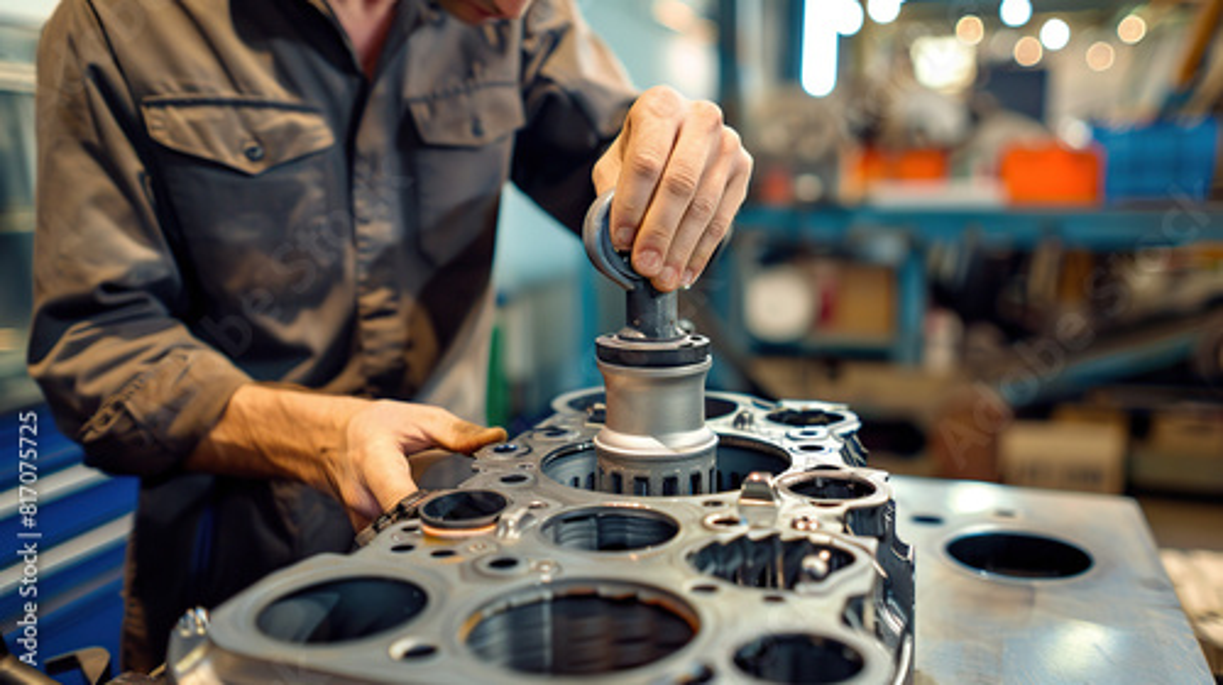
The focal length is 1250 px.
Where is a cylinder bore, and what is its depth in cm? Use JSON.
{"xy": [580, 629], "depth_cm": 57.3}
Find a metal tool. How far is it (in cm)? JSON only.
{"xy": [649, 385], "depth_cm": 70.3}
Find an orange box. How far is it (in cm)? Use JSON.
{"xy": [1050, 174], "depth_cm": 212.6}
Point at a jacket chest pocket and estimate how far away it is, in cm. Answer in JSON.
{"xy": [248, 187], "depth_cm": 89.1}
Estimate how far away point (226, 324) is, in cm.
90.8
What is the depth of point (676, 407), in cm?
71.0
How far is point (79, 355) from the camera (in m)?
0.817
